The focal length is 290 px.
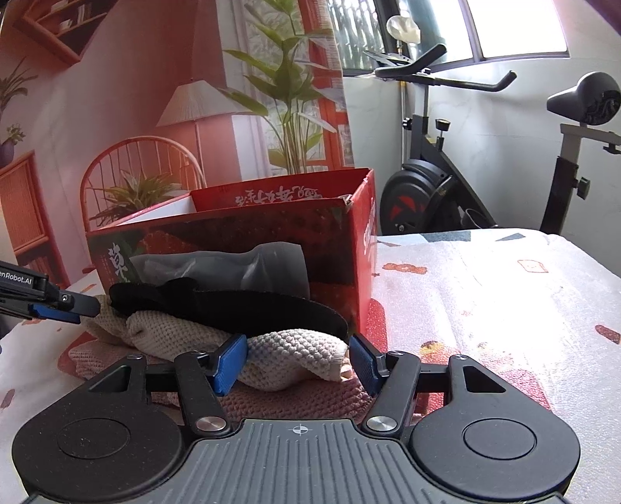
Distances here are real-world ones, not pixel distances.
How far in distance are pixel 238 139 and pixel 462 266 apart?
2.357ft

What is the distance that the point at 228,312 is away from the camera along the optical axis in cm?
18.5

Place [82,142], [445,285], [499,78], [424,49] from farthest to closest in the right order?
[424,49]
[499,78]
[82,142]
[445,285]

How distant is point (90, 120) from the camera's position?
0.616 m

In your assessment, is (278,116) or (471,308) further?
(278,116)

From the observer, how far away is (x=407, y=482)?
0.128ft

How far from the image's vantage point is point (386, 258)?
0.404 meters

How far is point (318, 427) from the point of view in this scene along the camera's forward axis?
5.7 cm

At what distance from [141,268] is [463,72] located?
132.5 centimetres

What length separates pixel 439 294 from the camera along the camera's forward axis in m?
0.292

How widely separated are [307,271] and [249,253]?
42mm

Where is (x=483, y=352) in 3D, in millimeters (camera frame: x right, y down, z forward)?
(155, 68, 196)

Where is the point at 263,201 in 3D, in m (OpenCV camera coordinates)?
(-0.049, -0.105, 0.430)

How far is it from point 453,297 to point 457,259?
114mm

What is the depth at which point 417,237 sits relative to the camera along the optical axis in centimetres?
48.5

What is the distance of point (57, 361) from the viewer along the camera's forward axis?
0.259m

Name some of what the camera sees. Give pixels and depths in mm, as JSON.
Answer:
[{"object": "exercise bike", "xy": [446, 186], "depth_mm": 853}, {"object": "open red box", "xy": [233, 233], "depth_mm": 207}, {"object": "cream cloth", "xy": [295, 357], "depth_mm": 150}, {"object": "black strap", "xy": [233, 306], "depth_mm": 183}]

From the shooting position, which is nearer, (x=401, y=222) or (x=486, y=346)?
(x=486, y=346)
